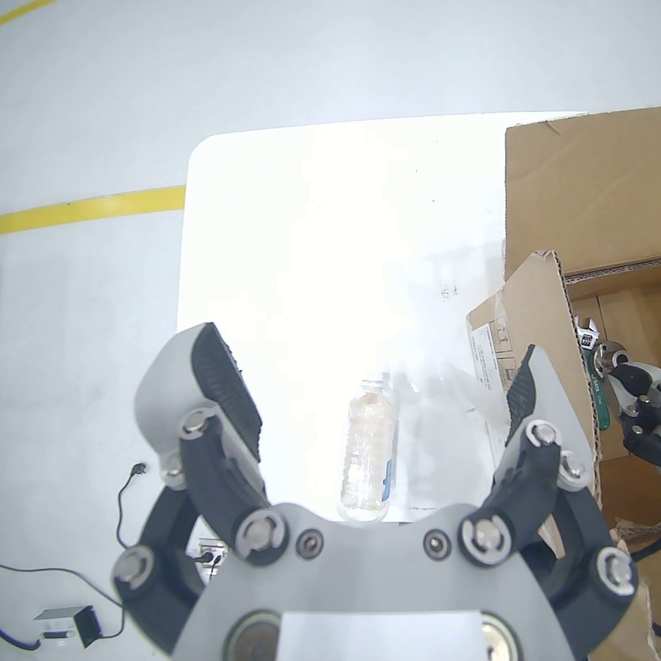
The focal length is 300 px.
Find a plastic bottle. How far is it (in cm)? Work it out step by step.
Pixel: (372, 414)
Opposite edges: (346, 445), (393, 450)
Span in the image = √((393 − 346)² + (450 − 445)²) = 47 px
Physical span ≈ 6.4 cm
Depth = focal length × physical span ÷ span in the image = 300 × 6.4 ÷ 47 = 40.9 cm
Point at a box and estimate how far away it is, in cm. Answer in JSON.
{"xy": [650, 221], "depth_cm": 24.3}
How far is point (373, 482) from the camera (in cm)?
37.4
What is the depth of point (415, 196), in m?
0.460
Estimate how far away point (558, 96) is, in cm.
113.9
